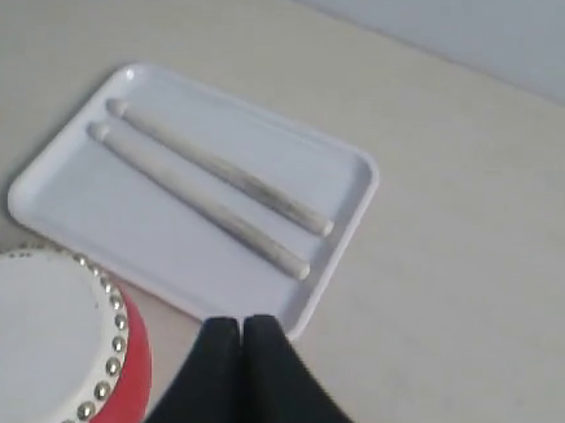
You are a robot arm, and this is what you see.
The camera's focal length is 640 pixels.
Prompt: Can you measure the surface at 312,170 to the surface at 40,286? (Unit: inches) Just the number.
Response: 10.4

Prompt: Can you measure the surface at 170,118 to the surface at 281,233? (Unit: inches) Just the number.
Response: 6.2

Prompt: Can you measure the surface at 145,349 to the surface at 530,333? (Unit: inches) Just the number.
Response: 10.8

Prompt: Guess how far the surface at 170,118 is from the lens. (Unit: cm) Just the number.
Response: 57.5

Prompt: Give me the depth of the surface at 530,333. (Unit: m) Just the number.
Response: 0.481

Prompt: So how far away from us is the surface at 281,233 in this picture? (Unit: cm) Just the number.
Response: 51.5

